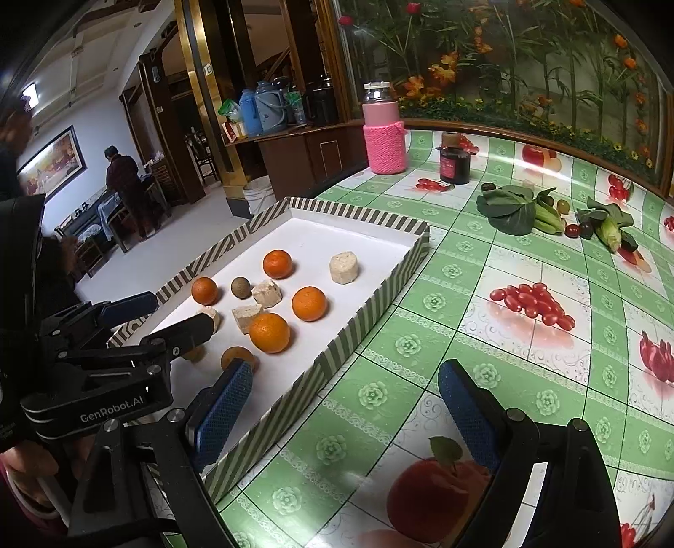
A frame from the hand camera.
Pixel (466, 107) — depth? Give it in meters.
around 0.905 meters
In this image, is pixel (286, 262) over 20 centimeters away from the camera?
yes
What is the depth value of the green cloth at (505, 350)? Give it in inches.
around 6.9 inches
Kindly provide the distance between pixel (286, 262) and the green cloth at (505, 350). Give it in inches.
around 8.9 inches
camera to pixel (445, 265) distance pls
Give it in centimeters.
around 25.8 centimeters
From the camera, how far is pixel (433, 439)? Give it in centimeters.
around 14.1 centimeters
